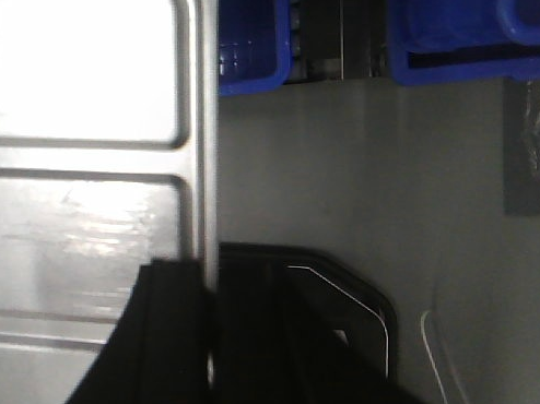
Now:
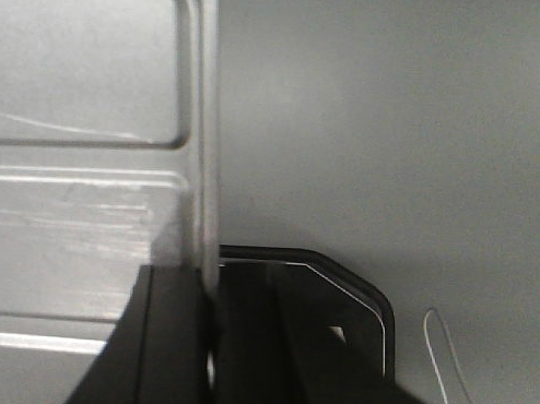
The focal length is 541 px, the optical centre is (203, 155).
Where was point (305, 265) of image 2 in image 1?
[308, 269]
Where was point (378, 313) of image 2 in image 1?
[381, 317]
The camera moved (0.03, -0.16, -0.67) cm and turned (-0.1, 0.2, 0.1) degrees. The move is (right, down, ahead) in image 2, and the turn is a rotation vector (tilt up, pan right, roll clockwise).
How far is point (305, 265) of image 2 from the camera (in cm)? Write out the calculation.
Match in image 1: (308, 269)
Lens distortion: small
With the camera's turn undone = (308, 269) rotated by (0.1, -0.2, -0.1) degrees = (306, 268)
Shift in y = 268 - 265 = 3 px, too small to triangulate
Depth ≈ 91.8 cm
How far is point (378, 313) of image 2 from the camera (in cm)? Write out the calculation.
Match in image 1: (381, 317)
Lens distortion: small
With the camera's turn undone = (381, 317) rotated by (0.1, -0.2, -0.1) degrees = (379, 315)
Shift in y = 315 - 313 = 2 px, too small to triangulate
Depth ≈ 86.8 cm
